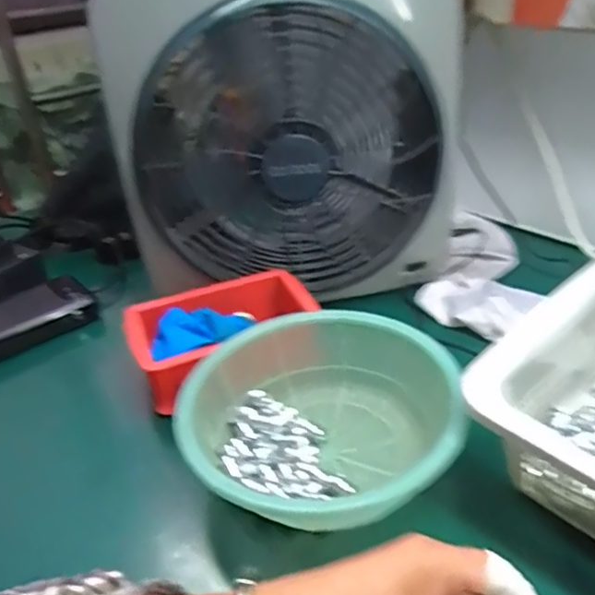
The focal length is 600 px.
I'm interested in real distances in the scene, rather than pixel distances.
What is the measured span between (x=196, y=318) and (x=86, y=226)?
340mm

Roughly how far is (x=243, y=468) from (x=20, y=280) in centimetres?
37.3

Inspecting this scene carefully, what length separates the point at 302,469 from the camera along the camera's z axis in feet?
1.36

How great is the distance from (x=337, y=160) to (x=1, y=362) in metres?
0.36

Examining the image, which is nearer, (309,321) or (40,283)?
(309,321)

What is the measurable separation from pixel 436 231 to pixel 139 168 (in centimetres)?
28.6

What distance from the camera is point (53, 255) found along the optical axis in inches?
30.54

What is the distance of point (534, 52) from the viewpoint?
621 mm

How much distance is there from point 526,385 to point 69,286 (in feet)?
1.54

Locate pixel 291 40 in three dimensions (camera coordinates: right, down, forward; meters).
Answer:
(-0.004, -0.213, 0.497)

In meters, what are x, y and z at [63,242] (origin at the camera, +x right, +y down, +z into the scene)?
(-0.293, -0.070, 0.774)

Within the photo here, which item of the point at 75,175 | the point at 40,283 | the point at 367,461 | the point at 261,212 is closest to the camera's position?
the point at 367,461

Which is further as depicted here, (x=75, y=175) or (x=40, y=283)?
(x=75, y=175)

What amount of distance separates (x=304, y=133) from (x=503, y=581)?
0.37 m

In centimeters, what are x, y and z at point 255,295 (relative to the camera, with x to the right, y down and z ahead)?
(-3.9, -0.2, 56.7)

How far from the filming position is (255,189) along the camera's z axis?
0.52 m

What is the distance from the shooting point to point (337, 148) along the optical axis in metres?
0.51

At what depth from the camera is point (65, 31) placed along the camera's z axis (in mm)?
1831

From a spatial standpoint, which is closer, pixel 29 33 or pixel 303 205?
pixel 303 205

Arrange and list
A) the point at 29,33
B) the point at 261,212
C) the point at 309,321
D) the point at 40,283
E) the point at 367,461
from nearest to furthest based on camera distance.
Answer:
the point at 367,461 → the point at 309,321 → the point at 261,212 → the point at 40,283 → the point at 29,33

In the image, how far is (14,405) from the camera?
24.23 inches

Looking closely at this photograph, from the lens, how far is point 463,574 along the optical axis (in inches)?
10.65

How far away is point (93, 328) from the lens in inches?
24.58
